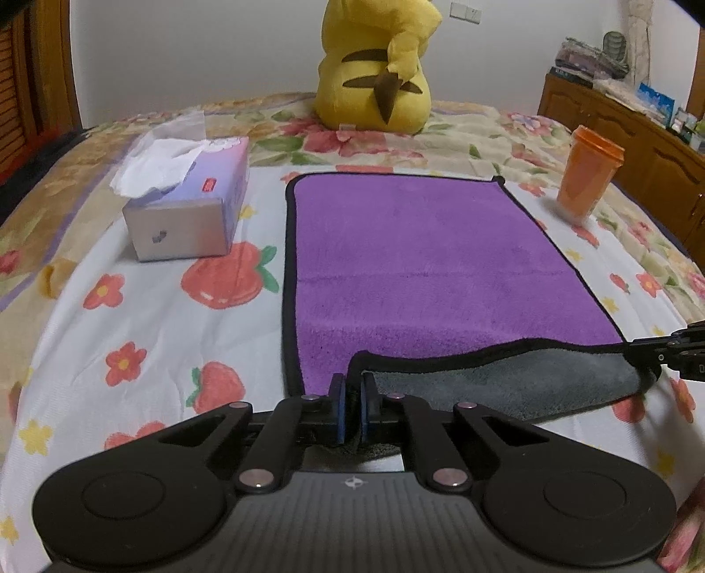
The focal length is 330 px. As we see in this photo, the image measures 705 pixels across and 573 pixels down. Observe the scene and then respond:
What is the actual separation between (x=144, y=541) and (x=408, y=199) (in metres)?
0.365

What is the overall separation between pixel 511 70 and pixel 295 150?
163.9cm

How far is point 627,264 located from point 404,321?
373mm

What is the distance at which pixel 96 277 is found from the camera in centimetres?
22.1

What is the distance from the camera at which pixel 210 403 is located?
0.553ft

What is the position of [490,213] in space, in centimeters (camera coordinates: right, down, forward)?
(15.7, -10.6, 35.1)

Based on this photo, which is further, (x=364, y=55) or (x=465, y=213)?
(x=364, y=55)

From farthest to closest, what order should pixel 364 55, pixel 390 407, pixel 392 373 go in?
pixel 364 55
pixel 392 373
pixel 390 407

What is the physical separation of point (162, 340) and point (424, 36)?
61.0 centimetres

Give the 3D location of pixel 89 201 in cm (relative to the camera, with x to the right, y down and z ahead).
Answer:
(-37.3, -14.5, 32.9)

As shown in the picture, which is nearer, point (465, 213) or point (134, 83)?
point (465, 213)

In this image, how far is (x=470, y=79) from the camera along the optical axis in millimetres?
1364

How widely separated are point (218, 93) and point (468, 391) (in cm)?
165.2

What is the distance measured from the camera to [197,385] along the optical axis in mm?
175

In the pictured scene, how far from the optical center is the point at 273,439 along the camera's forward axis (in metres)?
0.075

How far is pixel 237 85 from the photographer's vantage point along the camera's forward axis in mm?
1216

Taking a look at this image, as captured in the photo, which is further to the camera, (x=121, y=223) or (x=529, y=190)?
(x=529, y=190)

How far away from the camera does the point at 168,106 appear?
1192mm

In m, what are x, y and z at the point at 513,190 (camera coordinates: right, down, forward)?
(0.235, -0.170, 0.427)

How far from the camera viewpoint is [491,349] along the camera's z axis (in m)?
0.195

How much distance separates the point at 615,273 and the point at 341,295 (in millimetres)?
348

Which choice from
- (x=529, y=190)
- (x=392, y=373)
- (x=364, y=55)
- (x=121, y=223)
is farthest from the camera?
(x=364, y=55)

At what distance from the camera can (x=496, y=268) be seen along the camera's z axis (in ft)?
0.919
